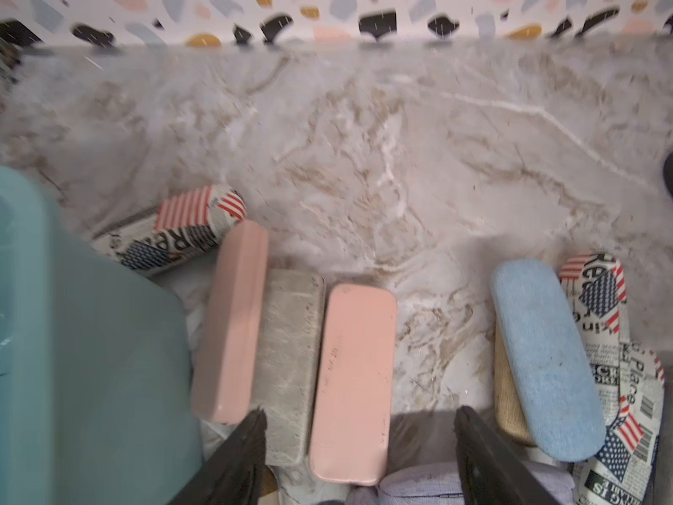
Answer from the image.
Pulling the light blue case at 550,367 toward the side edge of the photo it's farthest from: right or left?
Left.
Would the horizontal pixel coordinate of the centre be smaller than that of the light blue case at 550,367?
Yes.
